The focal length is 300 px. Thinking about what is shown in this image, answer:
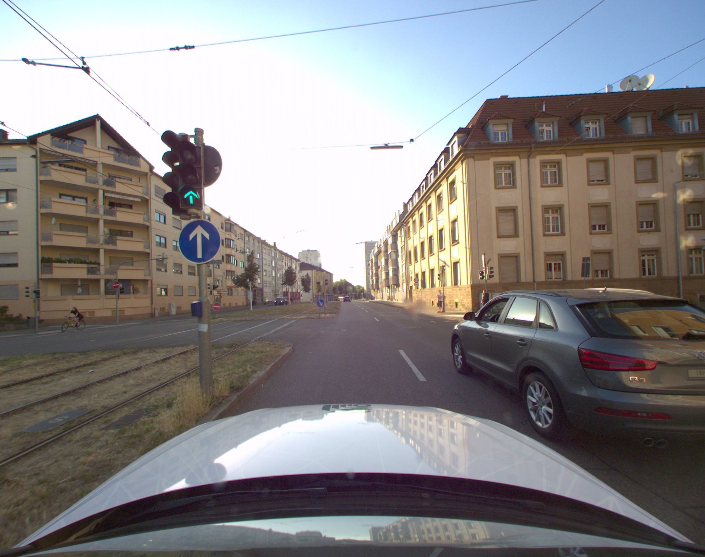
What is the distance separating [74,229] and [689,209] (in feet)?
166

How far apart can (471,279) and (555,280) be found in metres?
6.08

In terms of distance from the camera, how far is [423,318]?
723 inches

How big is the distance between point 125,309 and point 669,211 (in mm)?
45388

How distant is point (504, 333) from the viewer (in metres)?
4.05

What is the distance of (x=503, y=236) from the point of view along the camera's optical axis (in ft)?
72.7

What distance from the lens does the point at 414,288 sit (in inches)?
1529

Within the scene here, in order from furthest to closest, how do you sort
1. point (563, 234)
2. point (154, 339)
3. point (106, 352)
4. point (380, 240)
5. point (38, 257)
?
point (380, 240)
point (38, 257)
point (563, 234)
point (154, 339)
point (106, 352)

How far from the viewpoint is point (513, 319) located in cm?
418

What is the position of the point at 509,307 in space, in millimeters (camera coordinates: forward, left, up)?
(4192, -2145, -402)

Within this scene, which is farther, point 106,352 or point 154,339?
point 154,339

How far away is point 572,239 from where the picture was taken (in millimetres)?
22233

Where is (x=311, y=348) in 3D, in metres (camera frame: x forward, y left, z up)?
(8.49, 1.17, -1.98)

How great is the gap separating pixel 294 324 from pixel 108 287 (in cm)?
2327

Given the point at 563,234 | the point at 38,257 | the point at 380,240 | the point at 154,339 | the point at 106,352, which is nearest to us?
the point at 106,352

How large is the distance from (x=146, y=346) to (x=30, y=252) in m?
27.2

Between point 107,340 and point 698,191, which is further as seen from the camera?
point 698,191

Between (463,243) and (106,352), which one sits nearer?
(106,352)

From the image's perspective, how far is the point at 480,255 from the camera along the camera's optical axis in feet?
72.5

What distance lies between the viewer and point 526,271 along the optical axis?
22.1 m

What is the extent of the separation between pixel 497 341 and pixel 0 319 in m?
34.7

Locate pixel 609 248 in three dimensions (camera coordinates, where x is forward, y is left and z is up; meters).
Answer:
(22.26, -18.29, 2.05)

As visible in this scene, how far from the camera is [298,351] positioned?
26.1 feet
